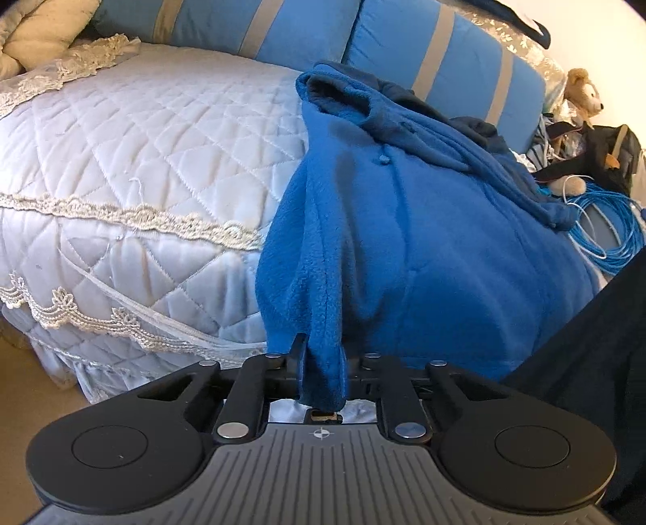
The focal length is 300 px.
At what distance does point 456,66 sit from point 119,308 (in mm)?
804

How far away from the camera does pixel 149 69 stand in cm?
31.5

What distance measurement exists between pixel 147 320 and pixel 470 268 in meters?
0.227

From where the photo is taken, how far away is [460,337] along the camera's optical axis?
0.196m

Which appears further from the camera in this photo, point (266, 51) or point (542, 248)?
point (266, 51)

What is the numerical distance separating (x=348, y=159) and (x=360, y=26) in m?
0.554

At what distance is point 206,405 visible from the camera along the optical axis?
0.075 metres

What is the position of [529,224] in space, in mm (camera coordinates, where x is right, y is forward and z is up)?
(270, 327, 69)

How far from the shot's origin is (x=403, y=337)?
7.29 inches

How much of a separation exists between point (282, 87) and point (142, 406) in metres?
0.452

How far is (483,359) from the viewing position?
0.664ft

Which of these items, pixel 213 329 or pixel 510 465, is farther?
pixel 213 329

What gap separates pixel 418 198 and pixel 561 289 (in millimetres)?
224

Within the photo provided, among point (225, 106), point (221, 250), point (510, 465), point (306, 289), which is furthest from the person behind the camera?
point (225, 106)

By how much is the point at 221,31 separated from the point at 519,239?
63.2 centimetres

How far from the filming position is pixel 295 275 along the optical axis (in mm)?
142

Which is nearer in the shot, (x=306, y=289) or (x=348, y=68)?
(x=306, y=289)

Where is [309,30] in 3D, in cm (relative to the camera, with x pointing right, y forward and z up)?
(-3.0, 47.0, 50.8)

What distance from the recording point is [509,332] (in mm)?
210

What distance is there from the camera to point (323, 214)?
158 mm

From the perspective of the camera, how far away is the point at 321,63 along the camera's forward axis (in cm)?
41.9

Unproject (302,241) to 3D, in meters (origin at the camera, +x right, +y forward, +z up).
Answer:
(-0.011, 0.152, 0.018)

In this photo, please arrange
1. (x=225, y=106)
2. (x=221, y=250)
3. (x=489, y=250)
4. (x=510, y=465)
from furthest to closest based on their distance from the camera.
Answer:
(x=225, y=106), (x=489, y=250), (x=221, y=250), (x=510, y=465)
